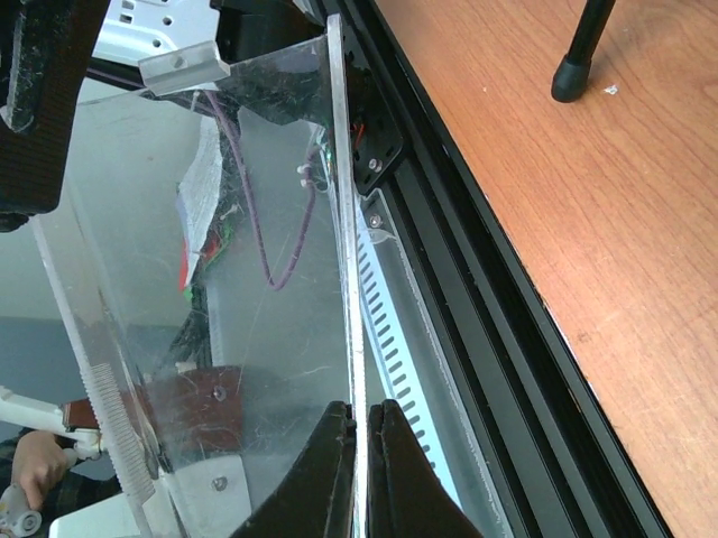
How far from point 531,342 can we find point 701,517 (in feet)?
0.359

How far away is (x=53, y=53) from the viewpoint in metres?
0.097

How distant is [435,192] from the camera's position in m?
0.347

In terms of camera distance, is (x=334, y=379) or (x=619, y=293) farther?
(x=619, y=293)

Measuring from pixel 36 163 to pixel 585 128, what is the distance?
0.267 metres

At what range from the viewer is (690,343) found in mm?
202

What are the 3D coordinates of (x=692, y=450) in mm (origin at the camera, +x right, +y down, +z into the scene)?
(151, 83, 196)

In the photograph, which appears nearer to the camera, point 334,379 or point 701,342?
point 334,379

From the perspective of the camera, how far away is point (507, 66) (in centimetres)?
30.8

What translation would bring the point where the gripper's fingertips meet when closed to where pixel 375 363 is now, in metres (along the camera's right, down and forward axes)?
(0.013, 0.051, 0.286)

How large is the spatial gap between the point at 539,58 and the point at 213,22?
0.239 meters

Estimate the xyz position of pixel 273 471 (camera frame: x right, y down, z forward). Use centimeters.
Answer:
(-2.4, 5.7, 12.2)

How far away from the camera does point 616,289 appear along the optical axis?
23.1cm

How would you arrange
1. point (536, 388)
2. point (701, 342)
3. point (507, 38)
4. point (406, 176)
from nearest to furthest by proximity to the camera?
1. point (701, 342)
2. point (536, 388)
3. point (507, 38)
4. point (406, 176)

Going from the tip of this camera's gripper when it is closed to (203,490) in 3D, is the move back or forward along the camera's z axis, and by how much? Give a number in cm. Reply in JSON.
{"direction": "forward", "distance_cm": 2.7}

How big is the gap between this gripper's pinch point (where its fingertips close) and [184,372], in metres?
0.065

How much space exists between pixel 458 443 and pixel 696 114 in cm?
23.5

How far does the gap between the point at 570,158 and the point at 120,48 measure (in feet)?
1.074

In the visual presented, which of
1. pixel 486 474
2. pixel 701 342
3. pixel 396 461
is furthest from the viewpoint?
pixel 486 474

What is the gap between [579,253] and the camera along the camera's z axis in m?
0.250

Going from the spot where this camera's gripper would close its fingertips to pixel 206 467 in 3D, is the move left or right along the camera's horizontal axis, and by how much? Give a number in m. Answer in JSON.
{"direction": "left", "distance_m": 0.045}

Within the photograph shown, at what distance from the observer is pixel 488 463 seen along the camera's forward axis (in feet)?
0.914

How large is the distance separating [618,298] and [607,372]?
3.9cm

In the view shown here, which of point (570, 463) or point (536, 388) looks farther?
point (536, 388)

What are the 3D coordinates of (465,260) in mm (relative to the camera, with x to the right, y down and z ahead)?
(77, -5, 319)

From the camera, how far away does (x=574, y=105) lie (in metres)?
0.263

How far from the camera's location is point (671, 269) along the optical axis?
21.2 centimetres
